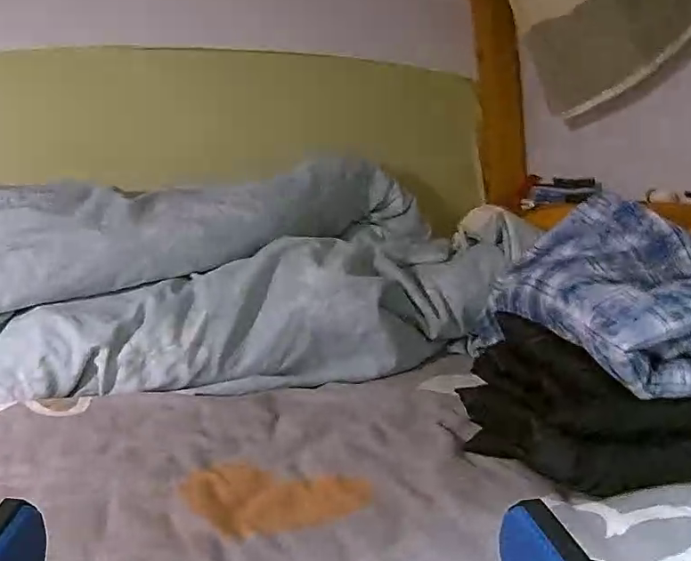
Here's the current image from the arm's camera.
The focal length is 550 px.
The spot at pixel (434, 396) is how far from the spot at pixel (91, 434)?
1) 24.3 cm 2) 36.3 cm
2)
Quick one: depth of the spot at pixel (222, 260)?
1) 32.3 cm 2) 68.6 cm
2)
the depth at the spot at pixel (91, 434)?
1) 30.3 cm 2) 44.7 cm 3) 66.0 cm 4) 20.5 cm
2)
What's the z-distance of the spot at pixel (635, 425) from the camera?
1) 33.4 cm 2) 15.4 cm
1)
